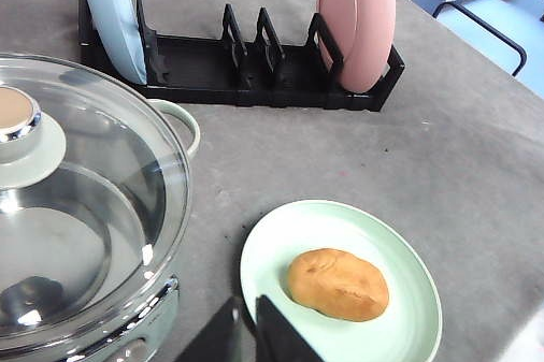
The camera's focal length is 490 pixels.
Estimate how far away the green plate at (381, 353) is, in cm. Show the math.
Physical size ≈ 20.2 cm
Edge pixels: (255, 227), (435, 350)
Size in pixels = √((435 - 255)² + (350 - 227)²) = 218 px
Depth = focal length · physical size / size in pixels = 490 · 20.2 / 218 = 45.4 cm
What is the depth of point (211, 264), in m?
0.478
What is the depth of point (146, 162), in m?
0.389
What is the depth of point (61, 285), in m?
0.383
